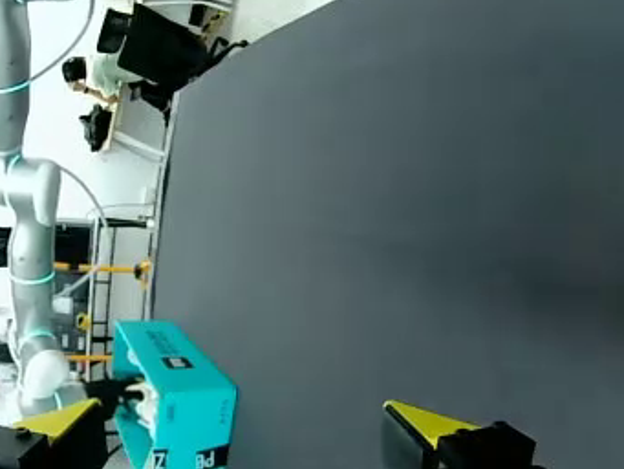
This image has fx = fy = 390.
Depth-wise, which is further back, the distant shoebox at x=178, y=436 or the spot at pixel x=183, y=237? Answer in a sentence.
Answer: Between the distant shoebox at x=178, y=436 and the spot at pixel x=183, y=237, the more distant from the lens is the spot at pixel x=183, y=237.
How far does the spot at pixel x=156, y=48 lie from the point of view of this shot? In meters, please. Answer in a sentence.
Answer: The spot at pixel x=156, y=48 appears at a camera distance of 2.082 m.
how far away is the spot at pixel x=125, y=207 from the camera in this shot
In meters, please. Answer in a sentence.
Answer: From the lens, the spot at pixel x=125, y=207 is about 3.132 m away.
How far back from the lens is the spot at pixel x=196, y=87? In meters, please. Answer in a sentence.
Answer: The z-distance from the camera to the spot at pixel x=196, y=87 is 1.008 m.
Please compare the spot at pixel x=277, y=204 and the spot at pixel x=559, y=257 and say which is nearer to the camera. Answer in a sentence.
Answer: From the camera's viewpoint, the closer of the spot at pixel x=277, y=204 and the spot at pixel x=559, y=257 is the spot at pixel x=559, y=257.
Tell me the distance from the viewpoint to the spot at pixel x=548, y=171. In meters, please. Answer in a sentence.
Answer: The distance between the lens and the spot at pixel x=548, y=171 is 0.302 m.
